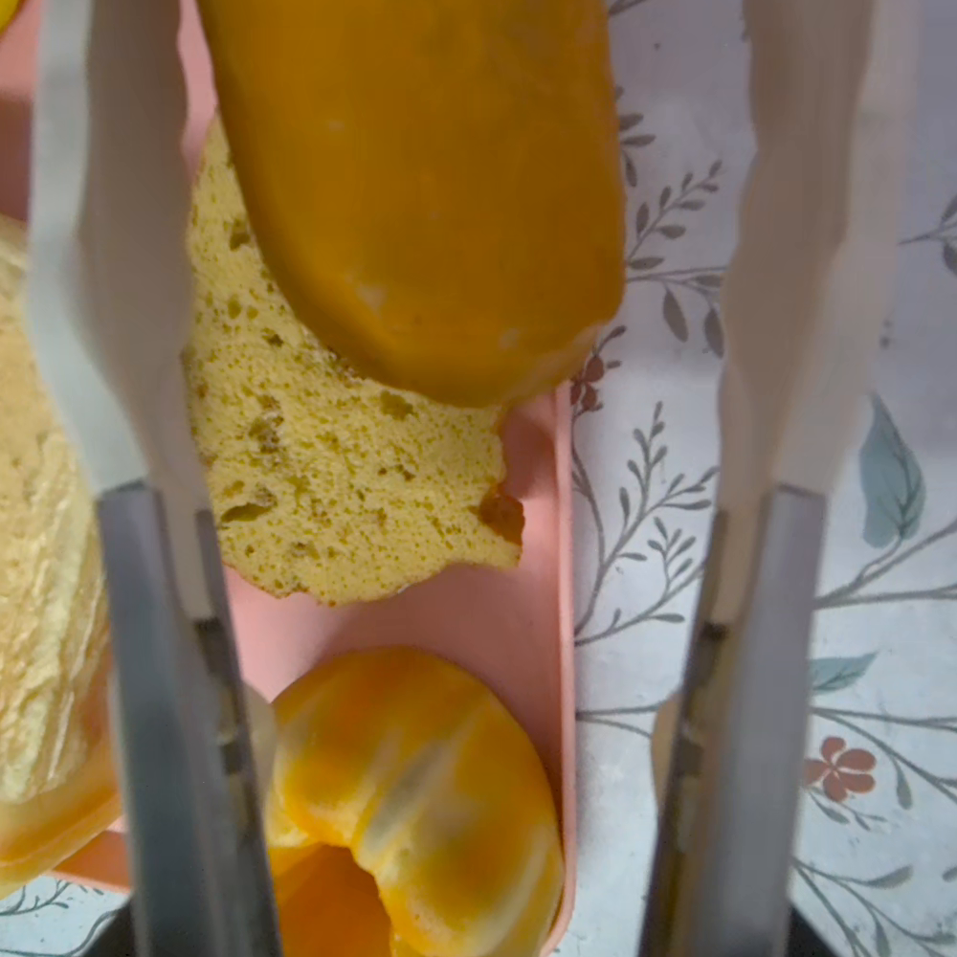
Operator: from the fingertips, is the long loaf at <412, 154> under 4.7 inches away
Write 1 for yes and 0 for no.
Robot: 1
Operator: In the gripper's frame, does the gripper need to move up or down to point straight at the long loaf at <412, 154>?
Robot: up
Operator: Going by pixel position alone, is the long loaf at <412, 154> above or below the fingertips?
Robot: above
